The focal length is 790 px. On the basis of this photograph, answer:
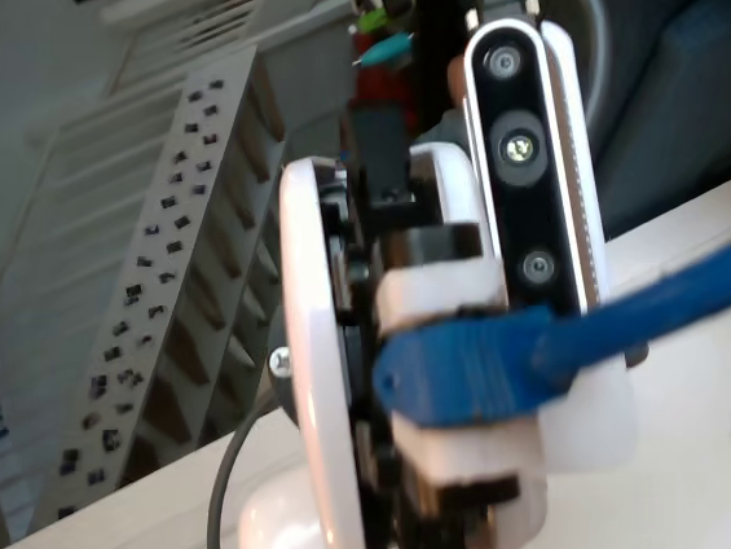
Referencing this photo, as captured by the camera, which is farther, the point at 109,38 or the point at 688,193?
the point at 109,38

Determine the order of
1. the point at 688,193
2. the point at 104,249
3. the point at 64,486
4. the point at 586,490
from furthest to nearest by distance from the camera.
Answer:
1. the point at 104,249
2. the point at 64,486
3. the point at 688,193
4. the point at 586,490

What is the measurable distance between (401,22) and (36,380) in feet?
6.334

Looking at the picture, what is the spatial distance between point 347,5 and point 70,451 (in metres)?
2.171

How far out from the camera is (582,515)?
1.433 meters

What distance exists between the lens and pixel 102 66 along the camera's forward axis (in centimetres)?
353.4

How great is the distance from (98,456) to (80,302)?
69.4 centimetres

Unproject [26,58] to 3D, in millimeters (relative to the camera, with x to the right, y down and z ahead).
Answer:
(-1451, -923, 3463)

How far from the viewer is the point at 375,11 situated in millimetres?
3092

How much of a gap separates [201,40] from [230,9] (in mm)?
202

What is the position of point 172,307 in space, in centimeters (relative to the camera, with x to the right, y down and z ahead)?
(-73.9, 12.7, 305.7)

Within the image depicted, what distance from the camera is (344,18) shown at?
3.579 m

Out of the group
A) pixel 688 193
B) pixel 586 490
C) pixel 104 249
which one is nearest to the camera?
pixel 586 490

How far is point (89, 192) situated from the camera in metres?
3.332

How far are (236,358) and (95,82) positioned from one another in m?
1.363

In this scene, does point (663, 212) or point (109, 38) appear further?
point (109, 38)

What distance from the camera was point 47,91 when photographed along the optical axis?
3.462 metres

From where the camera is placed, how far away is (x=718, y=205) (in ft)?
5.676

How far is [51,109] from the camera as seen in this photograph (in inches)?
135.65

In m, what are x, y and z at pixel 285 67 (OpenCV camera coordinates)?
(-0.377, -0.974, 3.754)

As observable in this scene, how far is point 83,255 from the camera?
3212mm

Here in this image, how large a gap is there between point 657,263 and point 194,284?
2.094 metres
